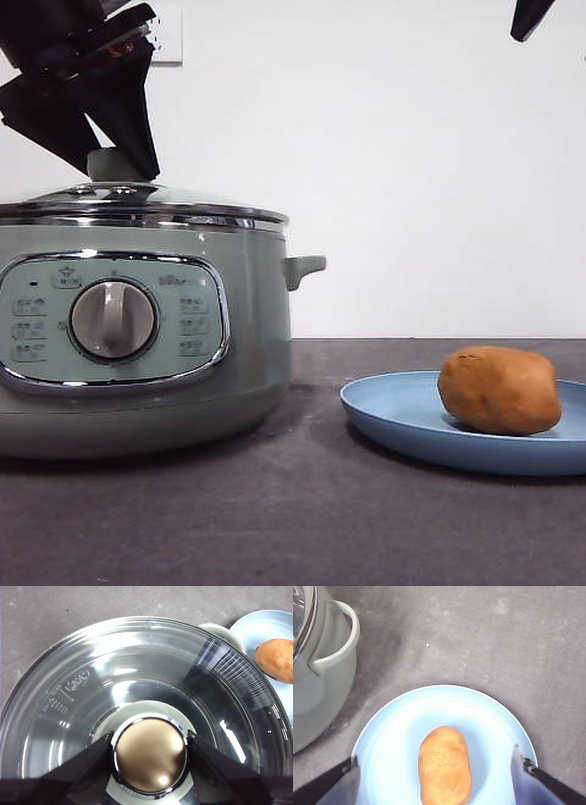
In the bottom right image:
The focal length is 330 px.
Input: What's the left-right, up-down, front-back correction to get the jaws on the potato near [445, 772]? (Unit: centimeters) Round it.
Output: Right by 1 cm / down by 10 cm / forward by 15 cm
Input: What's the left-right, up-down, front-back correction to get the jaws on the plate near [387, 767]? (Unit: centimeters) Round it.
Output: Left by 5 cm / down by 13 cm / forward by 20 cm
